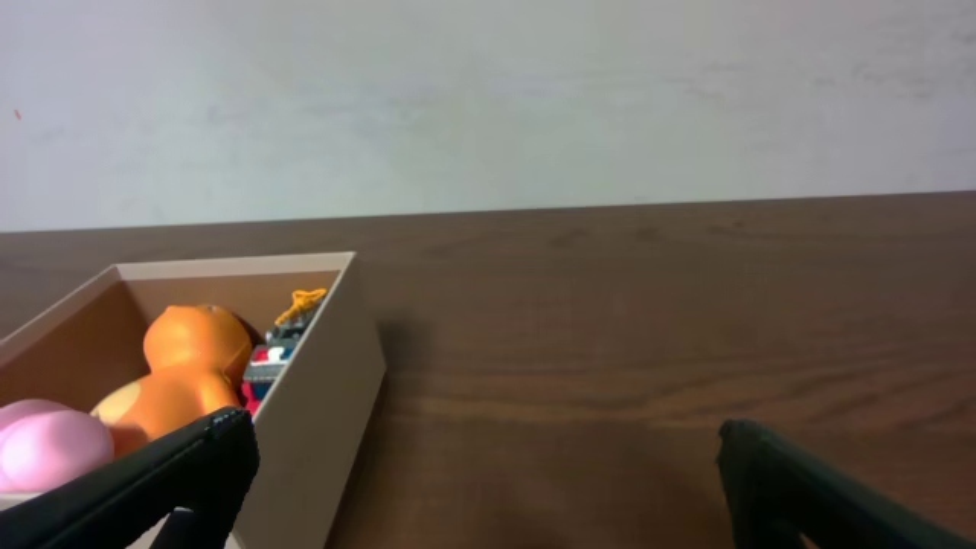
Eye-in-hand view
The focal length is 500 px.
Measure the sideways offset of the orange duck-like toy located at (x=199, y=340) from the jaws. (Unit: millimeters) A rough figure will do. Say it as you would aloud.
One hundred eighty-seven millimetres left
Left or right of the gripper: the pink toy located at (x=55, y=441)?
Left
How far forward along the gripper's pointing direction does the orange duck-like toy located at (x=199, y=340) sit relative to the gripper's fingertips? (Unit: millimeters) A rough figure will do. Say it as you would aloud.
Two hundred millimetres
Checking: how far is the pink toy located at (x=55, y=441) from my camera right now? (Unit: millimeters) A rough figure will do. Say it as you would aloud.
Two hundred twenty-one millimetres
